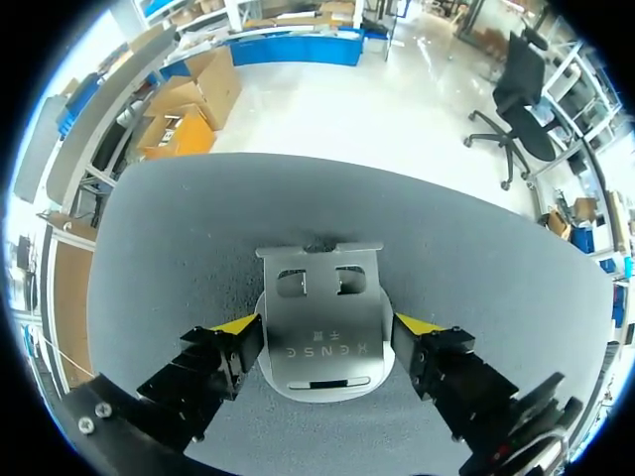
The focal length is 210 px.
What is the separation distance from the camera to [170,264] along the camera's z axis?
12.6 centimetres

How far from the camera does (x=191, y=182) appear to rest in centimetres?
14.0

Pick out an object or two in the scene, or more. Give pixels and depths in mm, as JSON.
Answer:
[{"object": "metal phone stand", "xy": [319, 321], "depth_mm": 99}]

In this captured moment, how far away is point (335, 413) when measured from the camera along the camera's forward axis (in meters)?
0.106

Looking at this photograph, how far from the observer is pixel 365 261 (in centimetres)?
10.7

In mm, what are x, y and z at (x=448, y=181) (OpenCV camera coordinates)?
(691, -358, 996)

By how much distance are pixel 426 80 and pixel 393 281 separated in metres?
1.978

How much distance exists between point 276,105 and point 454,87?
1.623 meters

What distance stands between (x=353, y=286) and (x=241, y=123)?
1349 millimetres

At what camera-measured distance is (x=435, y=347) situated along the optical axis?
0.197ft

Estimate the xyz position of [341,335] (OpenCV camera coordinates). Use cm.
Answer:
(0.8, 4.5, 9.7)

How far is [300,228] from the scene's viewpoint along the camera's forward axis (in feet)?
0.434

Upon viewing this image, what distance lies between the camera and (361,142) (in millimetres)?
1029

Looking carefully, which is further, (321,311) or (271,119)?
(271,119)

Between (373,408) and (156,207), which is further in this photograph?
(156,207)

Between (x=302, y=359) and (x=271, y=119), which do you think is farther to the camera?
(x=271, y=119)

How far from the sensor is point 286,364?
0.302 feet

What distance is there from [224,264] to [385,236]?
0.353 feet
